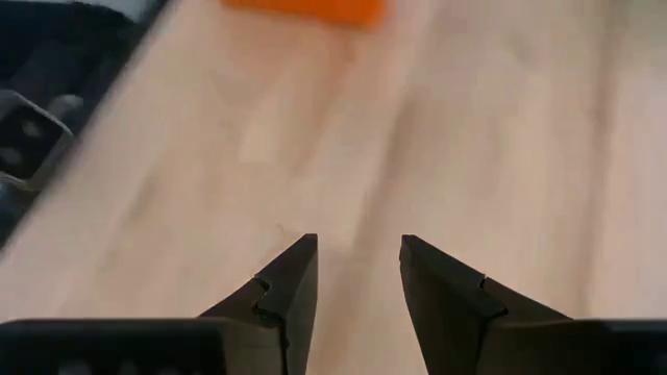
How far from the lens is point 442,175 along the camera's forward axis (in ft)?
0.71

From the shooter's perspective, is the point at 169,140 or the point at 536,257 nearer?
the point at 536,257

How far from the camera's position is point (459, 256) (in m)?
0.20

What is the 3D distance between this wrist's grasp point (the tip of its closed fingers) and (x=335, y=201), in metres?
0.10

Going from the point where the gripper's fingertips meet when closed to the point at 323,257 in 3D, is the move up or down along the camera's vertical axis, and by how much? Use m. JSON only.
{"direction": "down", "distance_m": 0.022}

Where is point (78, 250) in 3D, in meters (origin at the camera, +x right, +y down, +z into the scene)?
(-0.153, 0.037, 0.204)

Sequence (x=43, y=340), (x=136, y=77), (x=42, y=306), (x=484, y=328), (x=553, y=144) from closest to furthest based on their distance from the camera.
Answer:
(x=43, y=340)
(x=484, y=328)
(x=42, y=306)
(x=553, y=144)
(x=136, y=77)

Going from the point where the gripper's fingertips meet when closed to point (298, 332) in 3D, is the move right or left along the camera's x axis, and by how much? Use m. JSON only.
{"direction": "left", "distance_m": 0.017}

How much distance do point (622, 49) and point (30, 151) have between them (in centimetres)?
40.2

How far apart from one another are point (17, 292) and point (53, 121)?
0.336ft

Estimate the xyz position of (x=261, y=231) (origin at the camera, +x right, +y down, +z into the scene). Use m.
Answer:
(-0.042, 0.026, 0.206)

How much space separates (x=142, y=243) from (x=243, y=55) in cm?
14.7

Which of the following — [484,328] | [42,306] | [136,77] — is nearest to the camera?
[484,328]

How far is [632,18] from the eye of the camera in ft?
0.84

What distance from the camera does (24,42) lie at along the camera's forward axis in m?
0.25

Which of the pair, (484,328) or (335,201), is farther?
(335,201)

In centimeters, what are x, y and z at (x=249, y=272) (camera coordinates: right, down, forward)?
(-4.8, 4.9, 19.9)

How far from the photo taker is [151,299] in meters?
0.19

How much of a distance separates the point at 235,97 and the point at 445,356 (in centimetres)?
21.3

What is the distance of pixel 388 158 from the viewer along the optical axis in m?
0.22

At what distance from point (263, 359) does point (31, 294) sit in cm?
22.6

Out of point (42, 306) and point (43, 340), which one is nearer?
point (43, 340)

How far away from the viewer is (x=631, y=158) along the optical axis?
0.22m

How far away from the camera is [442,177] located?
0.709 ft

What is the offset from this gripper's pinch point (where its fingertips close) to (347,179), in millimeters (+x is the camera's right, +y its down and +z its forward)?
(0, -25, 107)

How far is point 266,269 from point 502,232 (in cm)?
17.3

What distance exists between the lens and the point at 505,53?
247 millimetres
